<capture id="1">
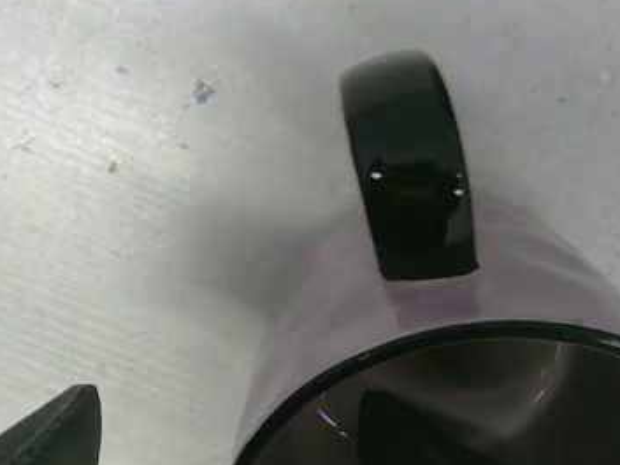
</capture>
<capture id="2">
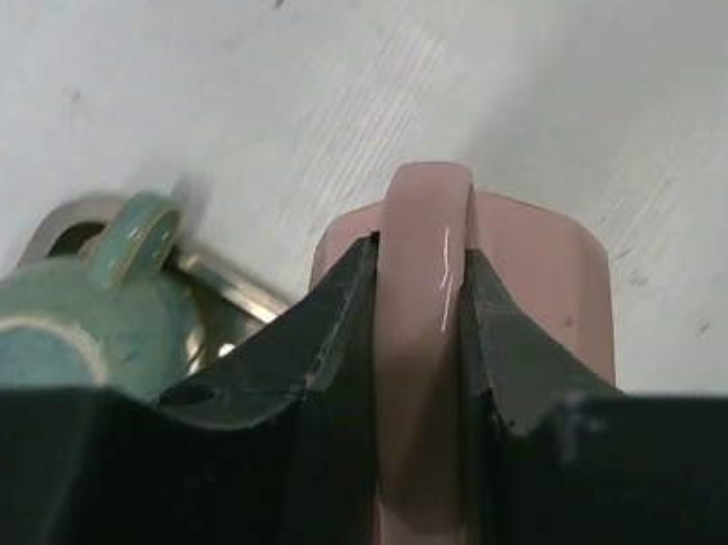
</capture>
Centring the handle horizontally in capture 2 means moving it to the right.
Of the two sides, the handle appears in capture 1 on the right.
